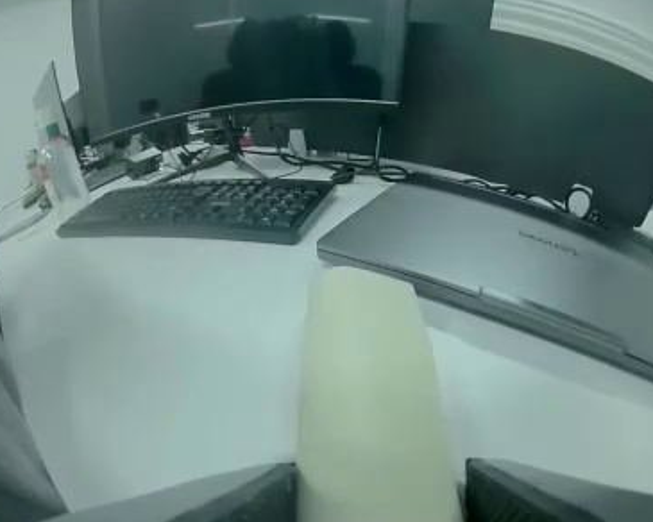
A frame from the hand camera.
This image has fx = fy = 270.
In camera coordinates, the case at (371, 444) has a depth of 84 millimeters.
In this photo, of point (596, 313) and point (195, 283), the one closer to the camera is point (596, 313).
Point (537, 390) is at a depth of 108 millimeters.
The camera is separated from point (412, 95) by 427 millimeters.
In this image, the depth of point (541, 340) is roughly 138 millimeters.
In this image, the depth of point (580, 190) is roughly 294 millimeters.
Seen from the camera, point (432, 181) lies at a depth of 347 millimeters.
